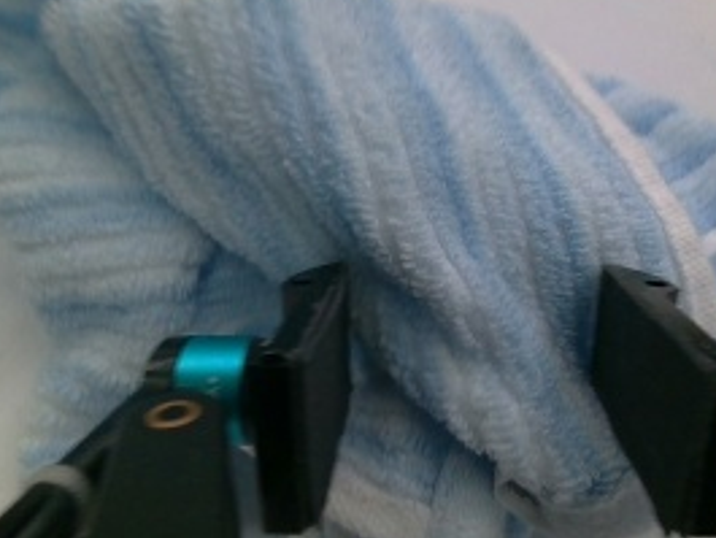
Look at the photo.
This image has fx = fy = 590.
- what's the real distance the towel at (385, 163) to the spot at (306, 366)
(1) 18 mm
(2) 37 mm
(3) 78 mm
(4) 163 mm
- (2) 37 mm
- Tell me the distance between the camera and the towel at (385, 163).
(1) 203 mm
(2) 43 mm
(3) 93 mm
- (3) 93 mm
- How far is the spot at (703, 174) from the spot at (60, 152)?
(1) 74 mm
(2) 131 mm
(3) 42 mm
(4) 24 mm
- (2) 131 mm
